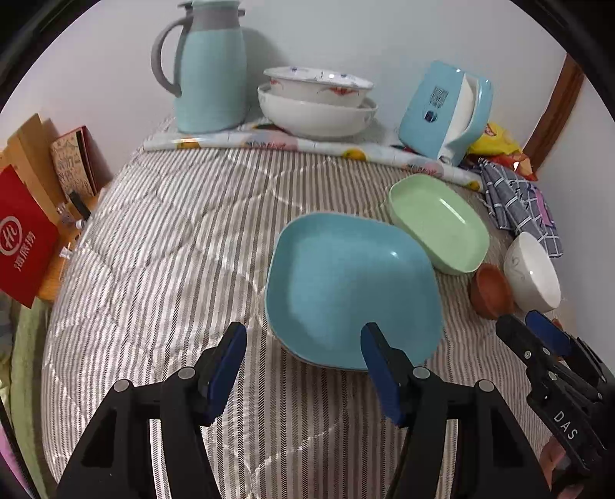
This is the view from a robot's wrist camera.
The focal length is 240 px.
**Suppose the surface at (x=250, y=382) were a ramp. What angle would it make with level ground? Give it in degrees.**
0

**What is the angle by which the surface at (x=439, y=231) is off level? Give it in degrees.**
0

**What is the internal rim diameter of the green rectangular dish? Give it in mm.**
144

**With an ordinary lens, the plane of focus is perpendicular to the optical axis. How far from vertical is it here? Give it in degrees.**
54

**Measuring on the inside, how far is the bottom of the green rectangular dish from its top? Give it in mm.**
28

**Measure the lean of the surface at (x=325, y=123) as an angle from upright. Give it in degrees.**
15

